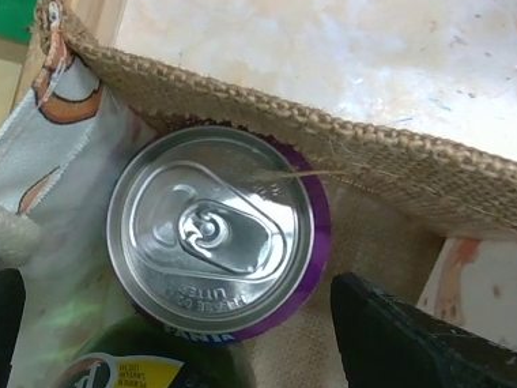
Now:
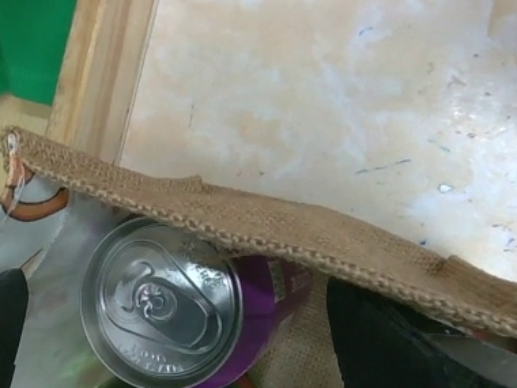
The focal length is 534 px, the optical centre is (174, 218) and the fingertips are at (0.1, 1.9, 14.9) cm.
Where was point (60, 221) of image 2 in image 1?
[85, 133]
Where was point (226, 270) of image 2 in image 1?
[293, 191]
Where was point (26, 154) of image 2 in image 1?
[70, 30]
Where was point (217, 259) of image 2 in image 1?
[282, 179]
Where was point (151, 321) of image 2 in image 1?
[198, 250]
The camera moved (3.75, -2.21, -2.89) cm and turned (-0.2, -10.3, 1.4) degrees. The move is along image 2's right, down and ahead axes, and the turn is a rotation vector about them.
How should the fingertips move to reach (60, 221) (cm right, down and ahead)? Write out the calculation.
Same point in image 1: (85, 133)
Lens distortion: small
Corrected for the turn = (85, 133) rotated by (0.2, 10.3, -1.4) degrees = (180, 133)
Shift in x = 180 - 60 = 120 px
Pixels from centre = 180 - 174 = 6 px
Depth = (focal length · move right - pixels from centre · move ahead) / shift = (534 · 3.75 - 6 · (-2.89)) / 120 = (2002.5 - (-17.34)) / 120 = 2019.84 / 120 = 16.8 cm
Right of the camera = (x - centre x) · depth / focal length = (60 - 174) · 16.8 / 534 = -3.6 cm
Down from the camera = (y - centre y) · depth / focal length = (221 - 218) · 16.8 / 534 = 0.1 cm
Offset = (right, down, depth) - fingertips = (-3.6, 0.1, 16.8) - (0.1, 1.9, 14.9) = (-3.7, -1.8, 1.9) cm
Between the fingers? no
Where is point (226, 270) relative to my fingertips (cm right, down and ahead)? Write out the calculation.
Same point in image 1: (293, 191)
Lens distortion: small
Corrected for the turn = (293, 191) rotated by (0.2, 10.3, -1.4) degrees = (398, 183)
Shift in x = 398 - 226 = 172 px
Pixels from centre = 398 - 174 = 224 px
Depth = (focal length · move right - pixels from centre · move ahead) / shift = (534 · 3.75 - 224 · (-2.89)) / 172 = (2002.5 - (-647.36)) / 172 = 2649.86 / 172 = 15.4 cm
Right of the camera = (x - centre x) · depth / focal length = (226 - 174) · 15.4 / 534 = 1.5 cm
Down from the camera = (y - centre y) · depth / focal length = (270 - 218) · 15.4 / 534 = 1.5 cm
Offset = (right, down, depth) - fingertips = (1.5, 1.5, 15.4) - (0.1, 1.9, 14.9) = (1.4, -0.4, 0.5) cm
Between the fingers? maybe
